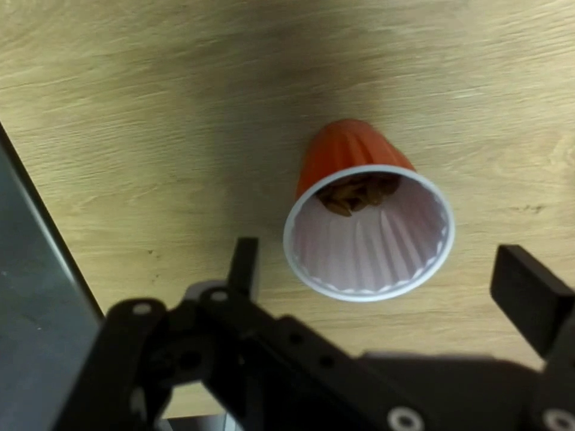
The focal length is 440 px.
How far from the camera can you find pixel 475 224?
0.39 m

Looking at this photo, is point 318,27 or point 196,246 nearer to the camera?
point 318,27

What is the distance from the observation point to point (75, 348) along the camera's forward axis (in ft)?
1.60

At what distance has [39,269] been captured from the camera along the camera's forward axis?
16.73 inches

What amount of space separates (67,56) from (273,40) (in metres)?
0.15

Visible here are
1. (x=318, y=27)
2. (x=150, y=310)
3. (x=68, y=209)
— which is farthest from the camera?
(x=68, y=209)

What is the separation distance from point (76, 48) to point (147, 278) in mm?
215

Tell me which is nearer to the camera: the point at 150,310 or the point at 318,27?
the point at 150,310

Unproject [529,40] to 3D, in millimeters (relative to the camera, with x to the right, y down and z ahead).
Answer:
(168, -122, 306)

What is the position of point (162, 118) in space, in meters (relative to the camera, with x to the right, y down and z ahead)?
(-0.096, -0.075, 0.337)

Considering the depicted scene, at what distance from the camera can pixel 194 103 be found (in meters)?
0.33

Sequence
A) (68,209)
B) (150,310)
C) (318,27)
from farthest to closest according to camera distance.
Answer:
(68,209), (318,27), (150,310)

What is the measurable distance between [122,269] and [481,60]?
1.164ft

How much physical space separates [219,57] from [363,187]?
142mm

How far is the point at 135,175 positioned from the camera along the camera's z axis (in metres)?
0.36

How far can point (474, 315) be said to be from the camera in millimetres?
452

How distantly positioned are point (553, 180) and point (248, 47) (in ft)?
0.89

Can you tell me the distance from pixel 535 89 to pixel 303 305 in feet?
0.91

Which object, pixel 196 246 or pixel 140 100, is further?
pixel 196 246

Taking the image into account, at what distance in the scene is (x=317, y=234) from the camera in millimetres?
311

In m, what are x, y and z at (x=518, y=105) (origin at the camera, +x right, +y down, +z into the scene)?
(0.174, -0.083, 0.331)

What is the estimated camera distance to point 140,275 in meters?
0.42

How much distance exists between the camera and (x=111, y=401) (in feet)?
0.26
